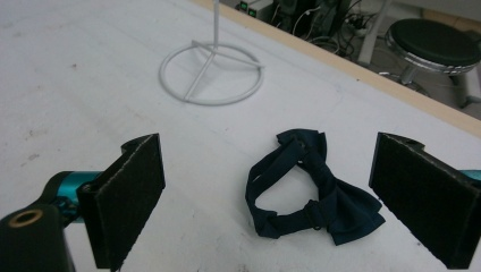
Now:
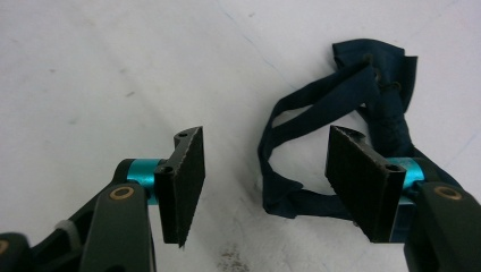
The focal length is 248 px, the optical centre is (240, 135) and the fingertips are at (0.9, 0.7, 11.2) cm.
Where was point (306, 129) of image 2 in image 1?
[271, 182]
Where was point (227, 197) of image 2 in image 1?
[233, 235]
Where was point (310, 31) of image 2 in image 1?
[262, 131]
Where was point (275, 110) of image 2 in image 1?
[250, 174]
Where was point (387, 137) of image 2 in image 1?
[319, 175]
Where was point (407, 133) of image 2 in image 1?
[329, 171]
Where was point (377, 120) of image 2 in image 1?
[311, 169]
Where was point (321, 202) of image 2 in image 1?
[291, 221]
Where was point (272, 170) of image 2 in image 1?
[256, 208]
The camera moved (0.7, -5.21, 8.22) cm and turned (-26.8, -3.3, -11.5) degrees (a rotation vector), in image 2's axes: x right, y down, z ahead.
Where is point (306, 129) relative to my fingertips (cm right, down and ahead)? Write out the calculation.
Match in image 1: (271, 182)
Lens distortion: small
With the camera's turn undone = (271, 182) rotated by (26.8, 3.3, 11.5) degrees = (288, 71)
Shift in y = 71 - 129 = -58 px
Pixels from centre = 71 - 135 = -64 px
Depth = (focal length * move down - pixels from centre * move ahead) / shift = (248 * (-5.21) - (-64) * 8.22) / (-58) = (-1292.08 - (-526.08)) / (-58) = -766 / (-58) = 13.2 cm
Right of the camera = (x - centre x) * depth / focal length = (306 - 240) * 13.2 / 248 = 3.5 cm
Down from the camera = (y - centre y) * depth / focal length = (129 - 135) * 13.2 / 248 = -0.3 cm
From the fingertips = (right, down, depth) - fingertips = (3.5, -0.3, 13.2) - (0.9, 0.7, 11.2) = (2.6, -1.0, 2.0) cm
Between the fingers? no
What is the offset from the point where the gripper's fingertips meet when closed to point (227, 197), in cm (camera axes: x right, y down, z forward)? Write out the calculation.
Match in image 1: (233, 235)
Lens distortion: small
With the camera's turn undone = (233, 235) rotated by (26.8, 3.3, 11.5) degrees = (240, 113)
Shift in y = 113 - 197 = -84 px
Pixels from centre = 113 - 135 = -22 px
Depth = (focal length * move down - pixels from centre * move ahead) / shift = (248 * (-5.21) - (-22) * 8.22) / (-84) = (-1292.08 - (-180.84)) / (-84) = -1111.24 / (-84) = 13.2 cm
Right of the camera = (x - centre x) * depth / focal length = (227 - 240) * 13.2 / 248 = -0.7 cm
Down from the camera = (y - centre y) * depth / focal length = (197 - 135) * 13.2 / 248 = 3.3 cm
From the fingertips = (right, down, depth) - fingertips = (-0.7, 3.3, 13.2) - (0.9, 0.7, 11.2) = (-1.6, 2.6, 2.0) cm
Between the fingers? no
